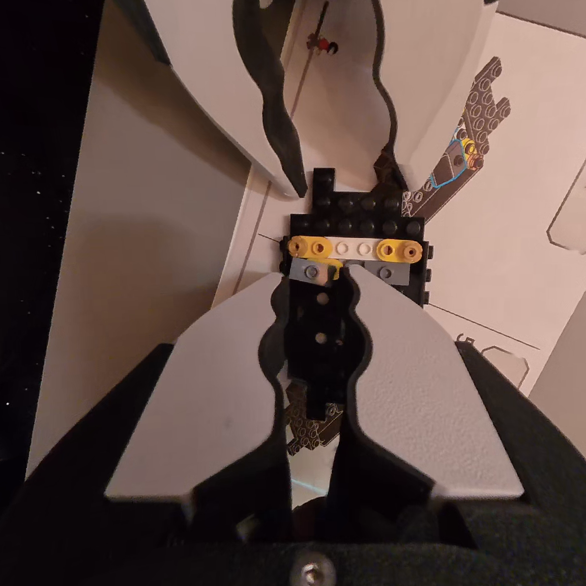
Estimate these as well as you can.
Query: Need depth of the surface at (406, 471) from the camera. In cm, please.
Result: 6.4 centimeters.
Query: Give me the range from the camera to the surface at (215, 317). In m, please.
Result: 0.105 meters.
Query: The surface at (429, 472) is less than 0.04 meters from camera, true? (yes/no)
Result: No.
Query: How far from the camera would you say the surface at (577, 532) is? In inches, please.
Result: 2.1 inches.
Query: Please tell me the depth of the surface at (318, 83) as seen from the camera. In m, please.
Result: 0.143 meters.
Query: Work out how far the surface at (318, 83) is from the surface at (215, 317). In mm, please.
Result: 94 millimeters.
